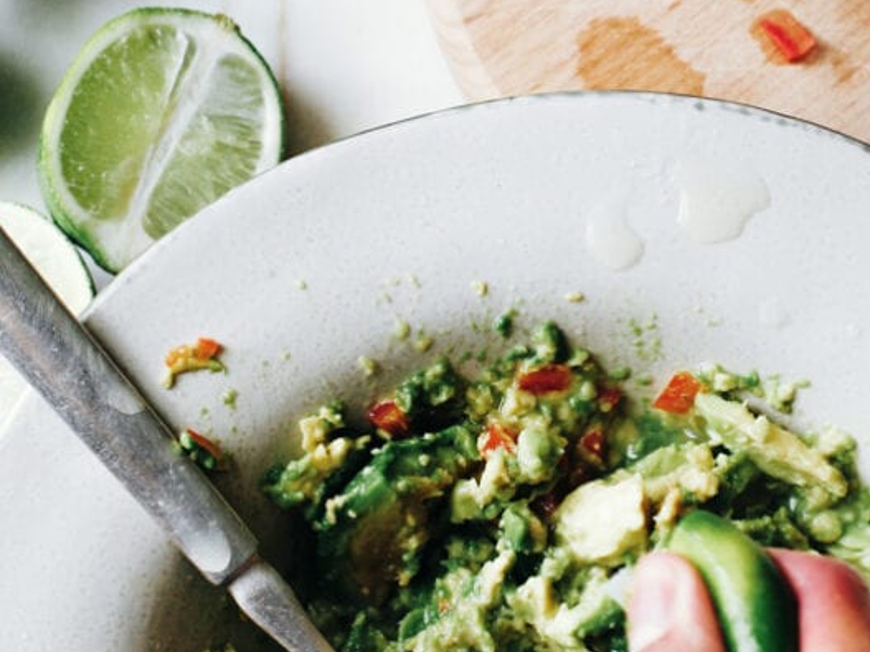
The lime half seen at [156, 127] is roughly 5 cm across.
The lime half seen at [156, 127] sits 50 cm from the camera.
